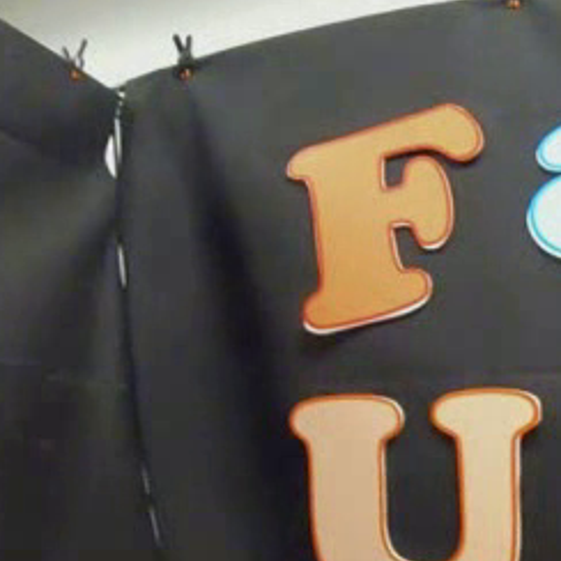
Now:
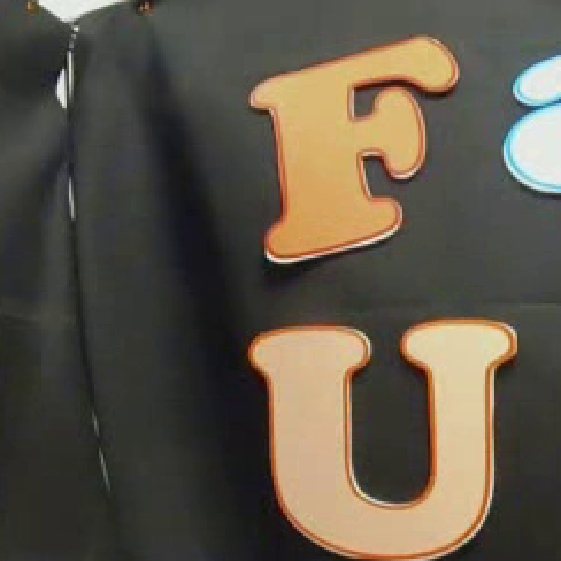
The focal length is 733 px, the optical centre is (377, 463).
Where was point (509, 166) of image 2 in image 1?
[533, 234]
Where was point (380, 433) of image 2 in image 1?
[413, 498]
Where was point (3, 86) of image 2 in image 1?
[52, 156]
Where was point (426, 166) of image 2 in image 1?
[454, 236]
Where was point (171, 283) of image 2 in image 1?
[216, 352]
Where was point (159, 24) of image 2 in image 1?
[199, 90]
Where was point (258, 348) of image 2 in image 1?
[298, 415]
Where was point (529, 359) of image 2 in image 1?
[554, 426]
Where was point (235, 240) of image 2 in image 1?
[276, 309]
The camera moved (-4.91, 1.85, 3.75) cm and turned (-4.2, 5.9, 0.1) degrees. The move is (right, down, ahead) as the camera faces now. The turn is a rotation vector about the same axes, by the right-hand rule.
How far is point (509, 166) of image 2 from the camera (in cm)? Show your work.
In image 1: (533, 234)
Lens distortion: too large to triangulate
Estimated depth ≈ 75.7 cm
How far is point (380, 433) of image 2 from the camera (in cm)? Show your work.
In image 1: (413, 498)
Lens distortion: small
Corrected for the turn = (413, 498) rotated by (4.2, -5.9, -0.1) degrees = (337, 444)
Shift in x = 337 − 380 = -43 px
Pixels from centre = 337 − 377 = -40 px
Depth = (focal length × move right − pixels from centre × move ahead) / shift = (733 × (-4.91) − (-40) × 3.75) / (-43) = (-3599.03 − (-150)) / (-43) = -3449.03 / (-43) = 80.2 cm
